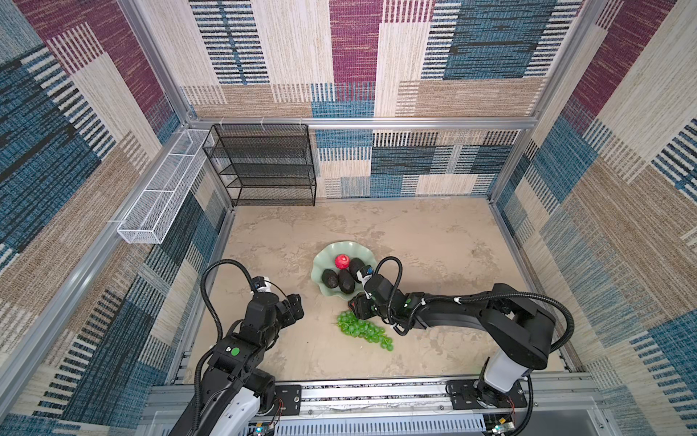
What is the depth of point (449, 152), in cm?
110.4
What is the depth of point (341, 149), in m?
1.085
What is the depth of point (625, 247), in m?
0.667
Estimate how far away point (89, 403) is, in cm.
59.2
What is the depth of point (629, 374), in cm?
67.8
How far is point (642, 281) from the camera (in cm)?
62.9
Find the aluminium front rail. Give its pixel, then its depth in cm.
(413, 407), 73.9 cm
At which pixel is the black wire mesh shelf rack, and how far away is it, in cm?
(258, 164), 112.7 cm
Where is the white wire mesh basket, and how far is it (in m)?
(147, 221), 0.714 m
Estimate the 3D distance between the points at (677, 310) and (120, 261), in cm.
124.9
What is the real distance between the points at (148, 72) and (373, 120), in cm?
69.2
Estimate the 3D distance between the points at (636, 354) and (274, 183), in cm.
125.0
